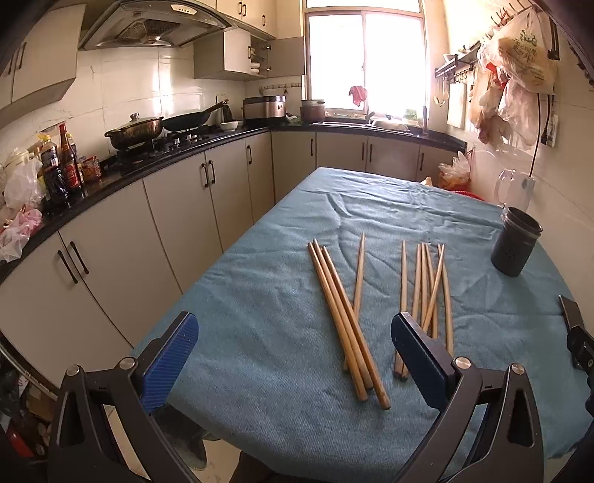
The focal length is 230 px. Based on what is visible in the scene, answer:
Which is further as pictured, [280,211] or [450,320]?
[280,211]

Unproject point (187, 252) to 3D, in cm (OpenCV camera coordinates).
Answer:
(-53.5, 2.1, 104.9)

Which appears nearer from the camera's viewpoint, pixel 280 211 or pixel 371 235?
pixel 371 235

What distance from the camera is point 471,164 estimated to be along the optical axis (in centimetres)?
103.2

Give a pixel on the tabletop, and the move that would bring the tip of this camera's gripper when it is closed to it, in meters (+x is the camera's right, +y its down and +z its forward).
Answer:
(260,290), offset (-0.041, 0.015, 0.134)

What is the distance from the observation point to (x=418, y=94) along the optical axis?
146.9 centimetres

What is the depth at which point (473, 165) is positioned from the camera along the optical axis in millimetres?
1002

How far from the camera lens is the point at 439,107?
1.36 m

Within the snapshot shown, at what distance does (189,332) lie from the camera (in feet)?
0.32

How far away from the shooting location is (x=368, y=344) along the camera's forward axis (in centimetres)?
20.2

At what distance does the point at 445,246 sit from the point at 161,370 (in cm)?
42.0

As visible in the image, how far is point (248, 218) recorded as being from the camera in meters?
1.57

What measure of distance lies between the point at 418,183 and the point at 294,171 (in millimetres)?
1232

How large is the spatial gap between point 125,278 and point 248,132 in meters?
1.11

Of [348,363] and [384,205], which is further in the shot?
[384,205]

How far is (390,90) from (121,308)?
2416 millimetres

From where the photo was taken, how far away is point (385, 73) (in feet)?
4.87

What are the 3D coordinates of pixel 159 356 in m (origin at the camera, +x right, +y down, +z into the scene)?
(-0.052, 0.042, 0.070)
